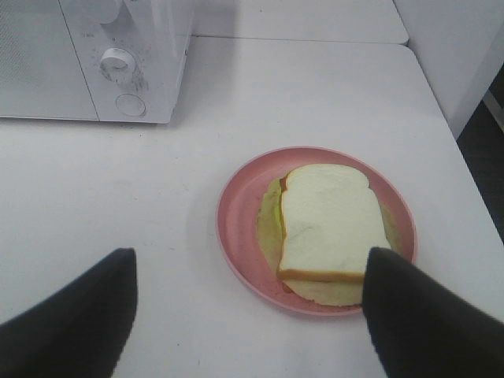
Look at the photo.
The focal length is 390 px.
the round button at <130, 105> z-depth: 498 millimetres
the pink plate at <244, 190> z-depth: 461 millimetres
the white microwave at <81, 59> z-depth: 449 millimetres
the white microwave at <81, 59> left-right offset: 186 millimetres left
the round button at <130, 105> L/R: left
